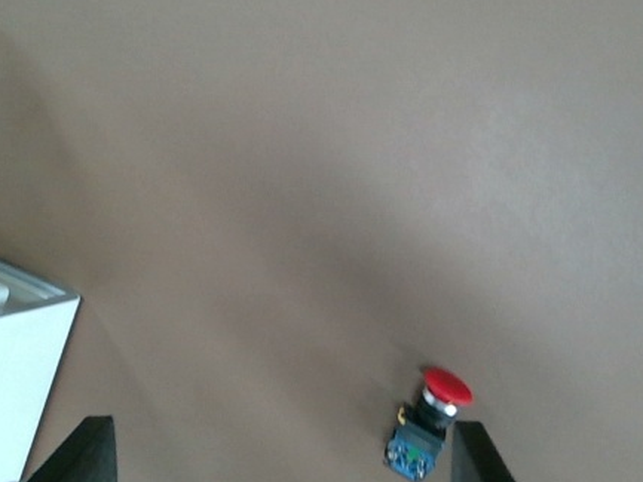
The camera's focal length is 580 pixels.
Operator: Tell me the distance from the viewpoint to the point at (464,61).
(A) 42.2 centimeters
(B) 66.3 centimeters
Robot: (A)
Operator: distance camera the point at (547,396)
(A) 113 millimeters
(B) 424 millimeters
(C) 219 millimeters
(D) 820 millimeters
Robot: (B)
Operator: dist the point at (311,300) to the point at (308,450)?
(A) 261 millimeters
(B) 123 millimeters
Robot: (B)
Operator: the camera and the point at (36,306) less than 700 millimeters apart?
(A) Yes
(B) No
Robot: (A)
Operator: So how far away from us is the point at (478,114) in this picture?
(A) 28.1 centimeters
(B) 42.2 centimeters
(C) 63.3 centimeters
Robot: (B)
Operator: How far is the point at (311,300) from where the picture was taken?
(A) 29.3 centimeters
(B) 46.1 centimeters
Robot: (B)
